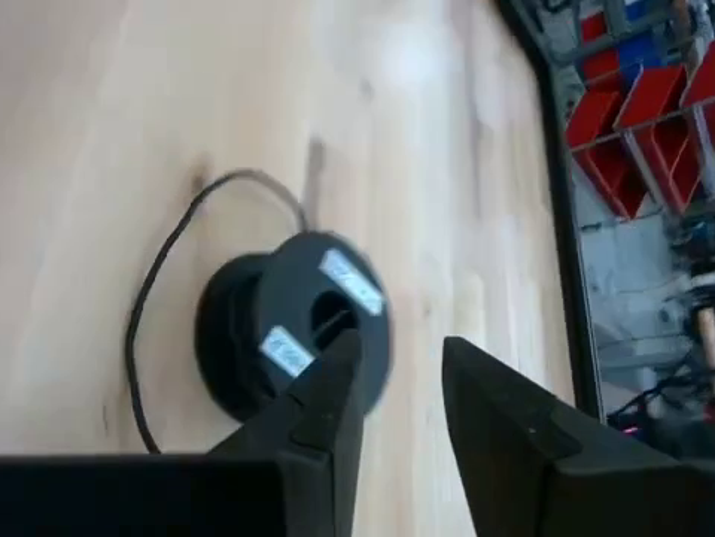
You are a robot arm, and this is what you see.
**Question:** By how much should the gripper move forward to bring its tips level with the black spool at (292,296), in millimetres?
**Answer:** 38

